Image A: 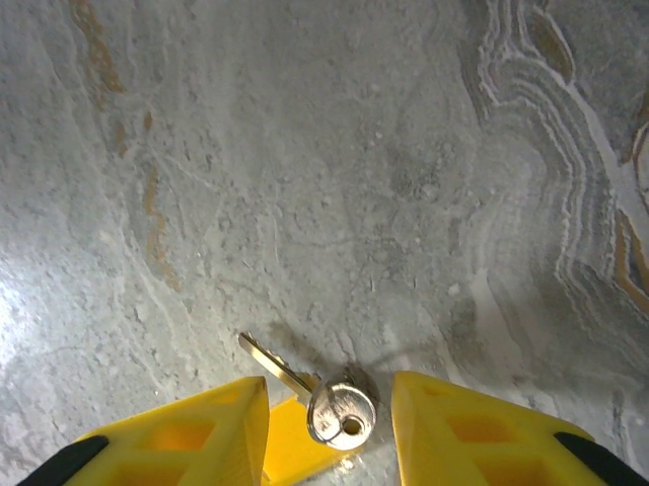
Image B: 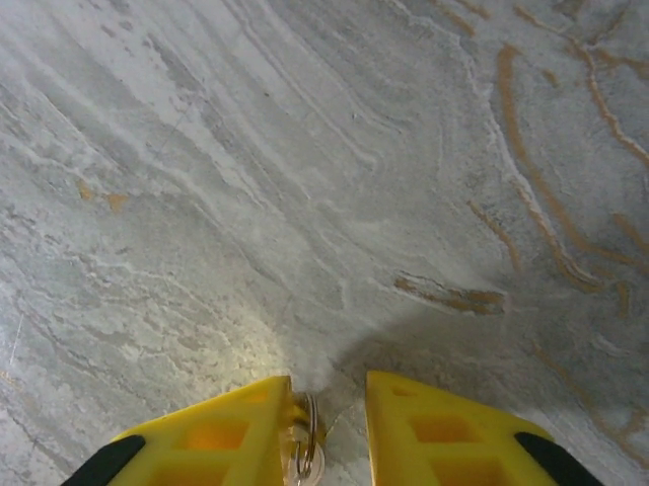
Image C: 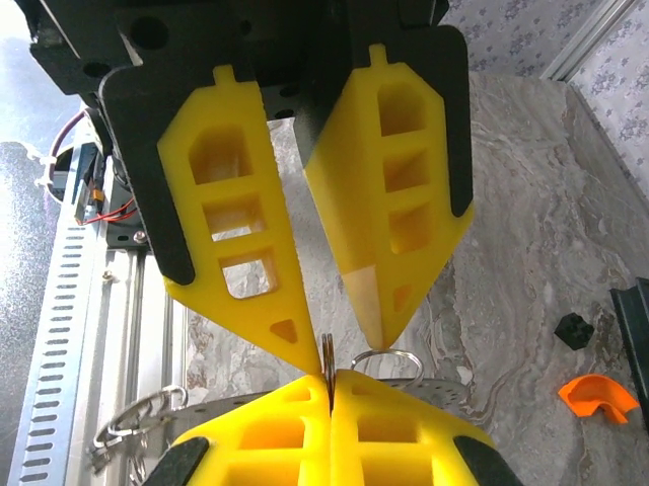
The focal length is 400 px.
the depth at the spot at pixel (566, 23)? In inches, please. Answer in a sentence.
The spot at pixel (566, 23) lies at roughly 29 inches from the camera.
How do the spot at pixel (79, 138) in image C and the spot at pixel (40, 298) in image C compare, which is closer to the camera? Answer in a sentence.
Looking at the spot at pixel (79, 138) in image C and the spot at pixel (40, 298) in image C, the camera sits closer to the spot at pixel (40, 298) in image C.
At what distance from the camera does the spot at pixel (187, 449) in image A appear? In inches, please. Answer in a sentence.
From the lens, the spot at pixel (187, 449) in image A is about 3 inches away.
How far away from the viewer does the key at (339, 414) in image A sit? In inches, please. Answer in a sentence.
The distance between the lens and the key at (339, 414) in image A is 4 inches.
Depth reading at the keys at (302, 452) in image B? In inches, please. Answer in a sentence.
The camera is separated from the keys at (302, 452) in image B by 4 inches.
